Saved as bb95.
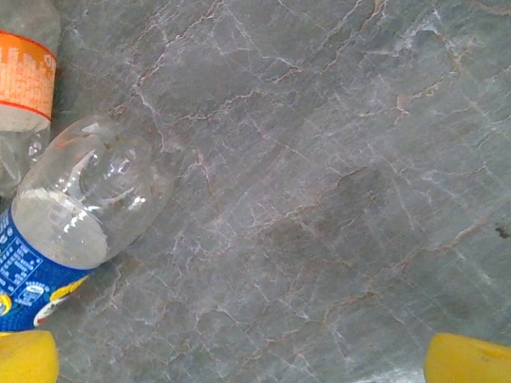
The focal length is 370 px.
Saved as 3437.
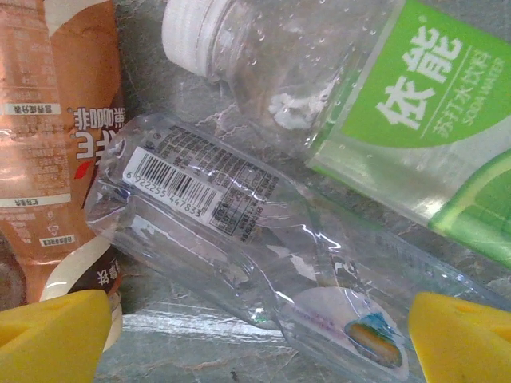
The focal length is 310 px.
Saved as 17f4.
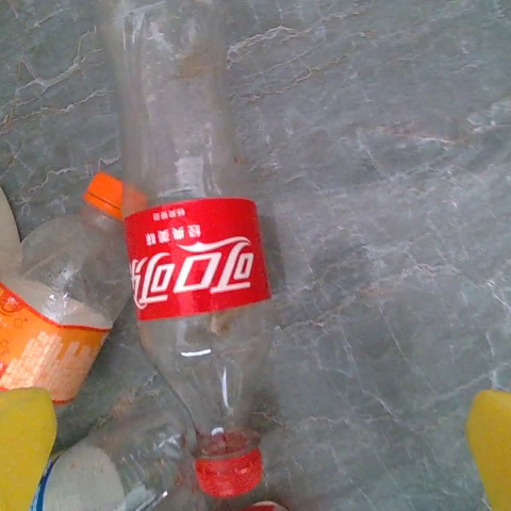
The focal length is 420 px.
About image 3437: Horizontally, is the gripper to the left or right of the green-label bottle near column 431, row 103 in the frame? Left.
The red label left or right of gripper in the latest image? Left.
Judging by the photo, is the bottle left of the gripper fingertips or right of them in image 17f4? Left.
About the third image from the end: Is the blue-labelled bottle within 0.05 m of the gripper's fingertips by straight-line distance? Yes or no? No.
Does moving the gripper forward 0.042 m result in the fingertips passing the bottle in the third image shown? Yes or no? No.
